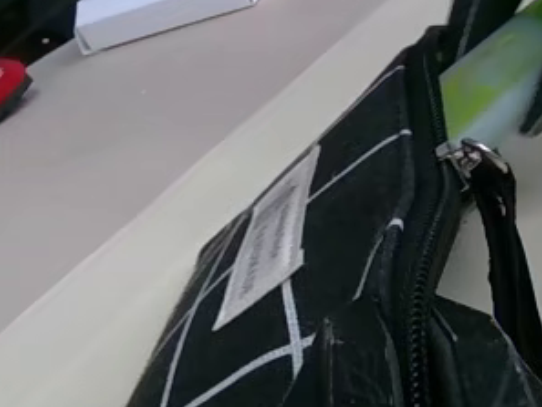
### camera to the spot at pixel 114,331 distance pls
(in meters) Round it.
That's 0.27 meters.

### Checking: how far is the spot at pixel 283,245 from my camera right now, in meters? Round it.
It's roughly 0.17 meters from the lens.

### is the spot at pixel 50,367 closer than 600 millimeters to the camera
Yes

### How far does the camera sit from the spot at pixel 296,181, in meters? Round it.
About 0.19 meters.

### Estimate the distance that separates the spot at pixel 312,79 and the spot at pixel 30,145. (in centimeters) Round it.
Somewhere around 21 centimeters.

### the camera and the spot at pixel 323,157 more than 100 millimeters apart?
Yes

